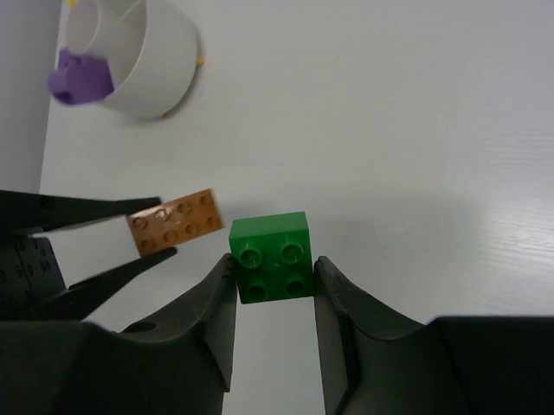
What distance separates the orange rectangular plastic brick near (176,222) from the camera? Answer in inches.

9.5

How wide must the gripper open to fit around the green square plastic brick near (270,256)? Answer in inches.

1.2

From the camera's point of view, is the bowl or the green square plastic brick near (270,256) farther away?

bowl

